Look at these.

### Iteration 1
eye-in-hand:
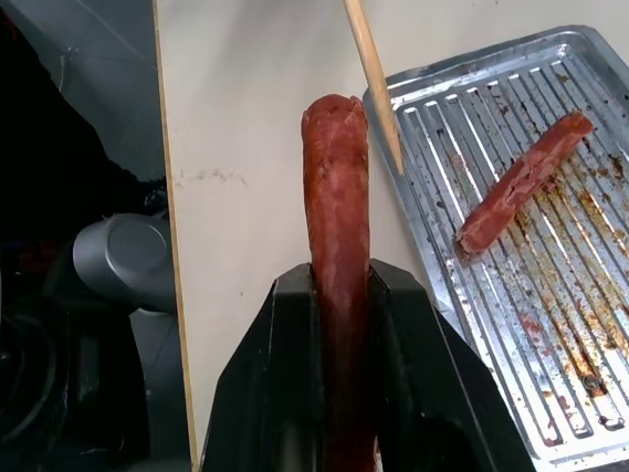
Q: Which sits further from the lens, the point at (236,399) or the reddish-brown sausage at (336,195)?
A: the reddish-brown sausage at (336,195)
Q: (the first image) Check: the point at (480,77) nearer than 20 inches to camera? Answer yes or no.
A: yes

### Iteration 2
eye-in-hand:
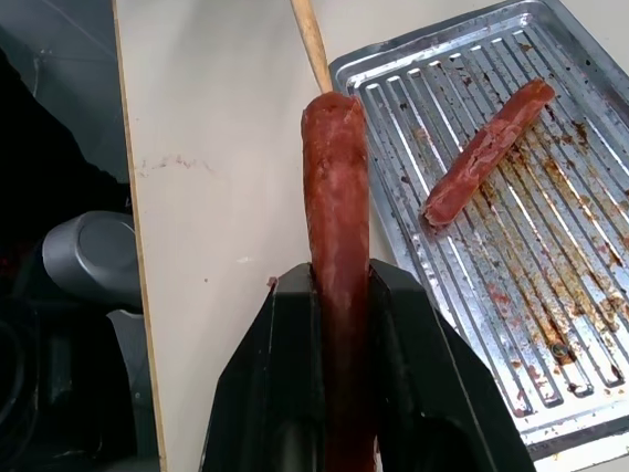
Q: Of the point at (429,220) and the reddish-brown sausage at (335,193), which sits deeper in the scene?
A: the point at (429,220)

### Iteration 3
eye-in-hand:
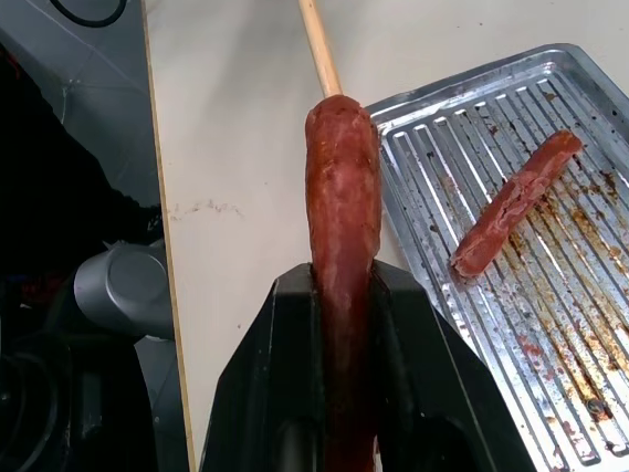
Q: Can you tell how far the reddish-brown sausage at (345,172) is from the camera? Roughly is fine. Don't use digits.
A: four inches
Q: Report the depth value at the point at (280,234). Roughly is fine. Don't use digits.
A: ten inches
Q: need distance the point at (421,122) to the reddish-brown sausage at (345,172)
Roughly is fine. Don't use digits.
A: seven inches
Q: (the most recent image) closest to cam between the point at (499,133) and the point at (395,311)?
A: the point at (395,311)
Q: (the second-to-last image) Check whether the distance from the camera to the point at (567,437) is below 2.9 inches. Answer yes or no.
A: no
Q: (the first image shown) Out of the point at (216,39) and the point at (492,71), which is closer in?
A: the point at (492,71)
